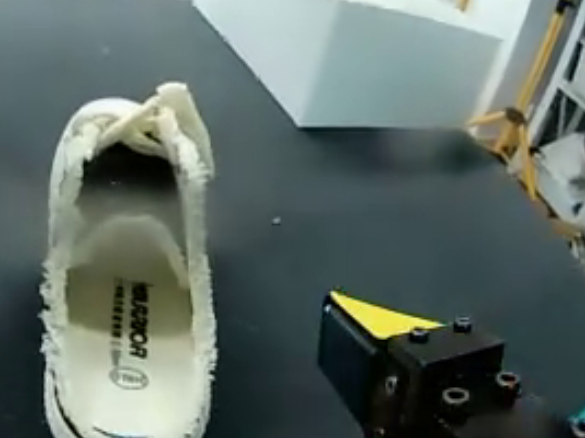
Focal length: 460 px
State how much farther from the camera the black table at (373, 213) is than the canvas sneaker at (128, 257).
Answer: 18.3 centimetres farther.
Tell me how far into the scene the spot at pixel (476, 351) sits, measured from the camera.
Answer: Looks like 8.2 centimetres.
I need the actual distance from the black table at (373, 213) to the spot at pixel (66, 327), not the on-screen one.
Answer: Just about 27.7 centimetres.
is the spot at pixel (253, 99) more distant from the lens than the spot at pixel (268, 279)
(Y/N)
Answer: Y
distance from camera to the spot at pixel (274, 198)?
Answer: Approximately 37.4 centimetres.
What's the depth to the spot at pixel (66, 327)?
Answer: 18.9 centimetres, roughly.
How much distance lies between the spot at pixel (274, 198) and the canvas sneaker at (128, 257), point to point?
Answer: It comes to 17.3 centimetres.
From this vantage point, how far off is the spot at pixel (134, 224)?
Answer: I'd estimate 21.6 centimetres.
